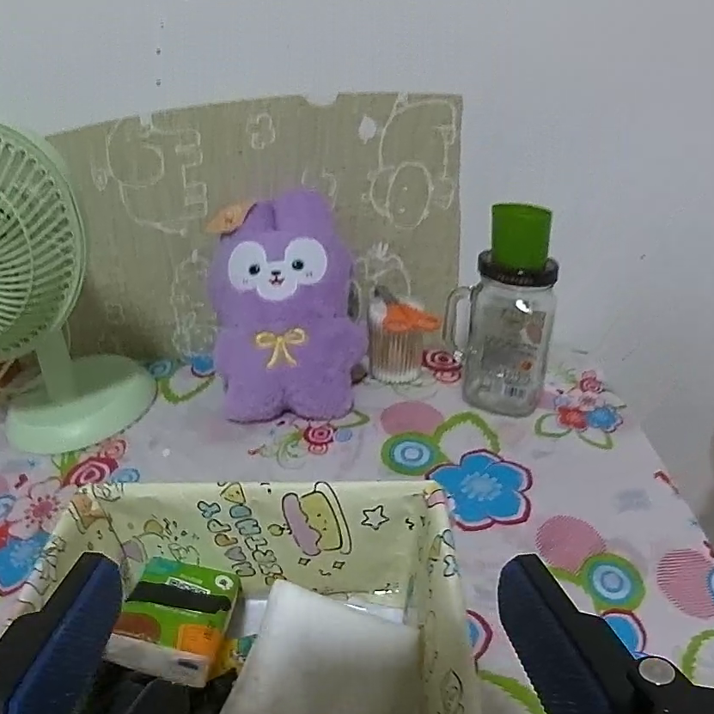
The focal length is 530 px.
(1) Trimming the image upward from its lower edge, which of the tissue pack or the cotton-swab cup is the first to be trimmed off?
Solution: the tissue pack
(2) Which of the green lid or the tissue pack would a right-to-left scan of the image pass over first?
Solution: the green lid
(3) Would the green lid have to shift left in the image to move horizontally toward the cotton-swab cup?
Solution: yes
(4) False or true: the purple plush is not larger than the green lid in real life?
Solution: false
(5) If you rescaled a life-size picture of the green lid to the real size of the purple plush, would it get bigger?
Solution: yes
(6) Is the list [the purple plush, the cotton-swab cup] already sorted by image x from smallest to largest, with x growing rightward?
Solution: yes
